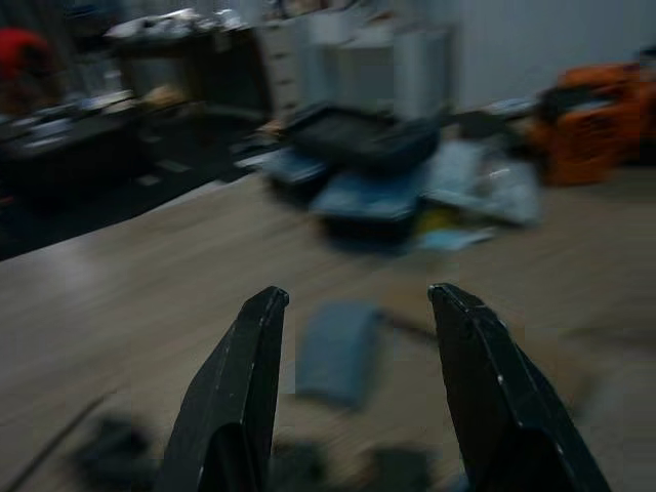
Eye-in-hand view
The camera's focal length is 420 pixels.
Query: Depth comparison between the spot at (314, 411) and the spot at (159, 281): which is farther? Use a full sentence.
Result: Of the spot at (314, 411) and the spot at (159, 281), the more remote from the camera is the spot at (159, 281).
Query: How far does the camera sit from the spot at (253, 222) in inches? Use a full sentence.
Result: Relative to the camera, the spot at (253, 222) sits at a depth of 18.2 inches.
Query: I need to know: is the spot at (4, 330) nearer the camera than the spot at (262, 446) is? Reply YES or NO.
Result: NO.
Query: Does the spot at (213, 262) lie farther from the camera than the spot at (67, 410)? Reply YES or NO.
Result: YES.
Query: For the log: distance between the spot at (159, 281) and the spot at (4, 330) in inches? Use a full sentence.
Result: As the crow flies, the spot at (159, 281) to the spot at (4, 330) is 5.2 inches.
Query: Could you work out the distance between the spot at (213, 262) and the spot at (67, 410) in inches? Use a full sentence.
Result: The actual distance between the spot at (213, 262) and the spot at (67, 410) is close to 6.8 inches.
